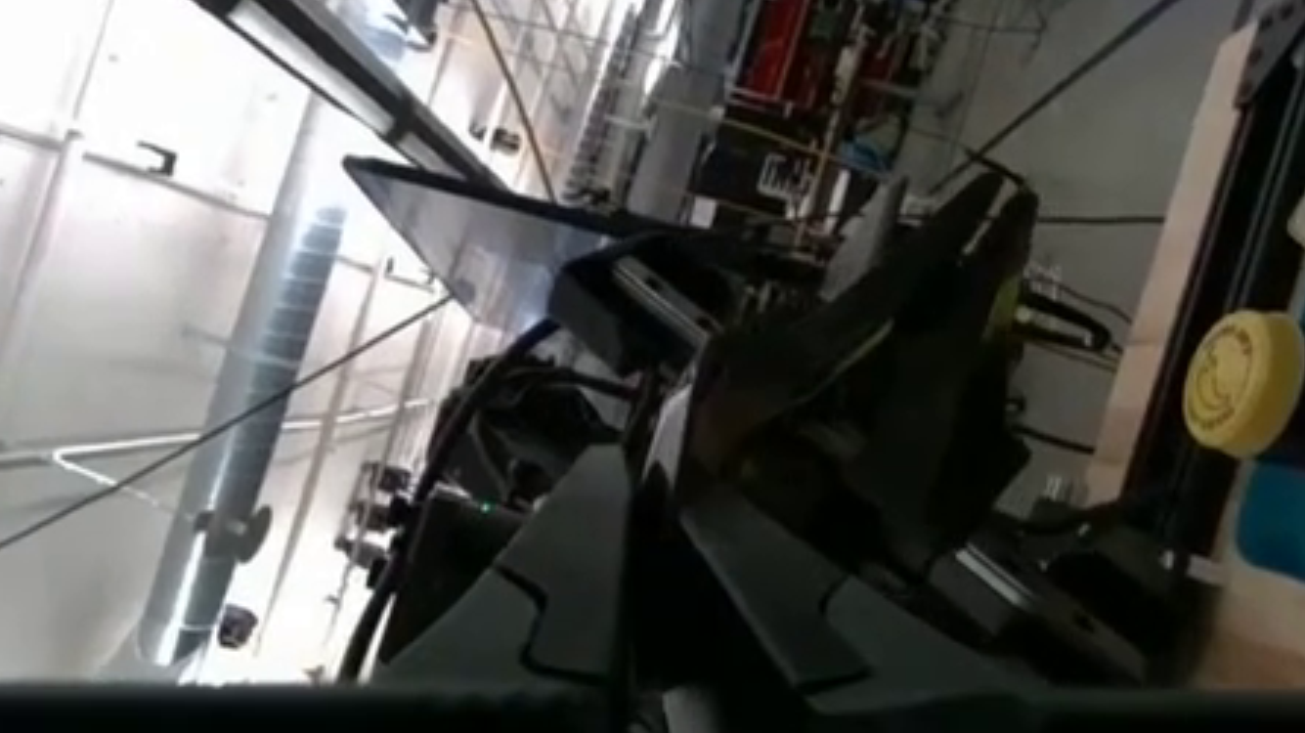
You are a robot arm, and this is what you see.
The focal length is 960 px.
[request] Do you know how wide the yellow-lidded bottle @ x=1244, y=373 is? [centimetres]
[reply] 3.6 centimetres.
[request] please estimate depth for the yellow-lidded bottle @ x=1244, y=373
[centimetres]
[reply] 31.1 centimetres.
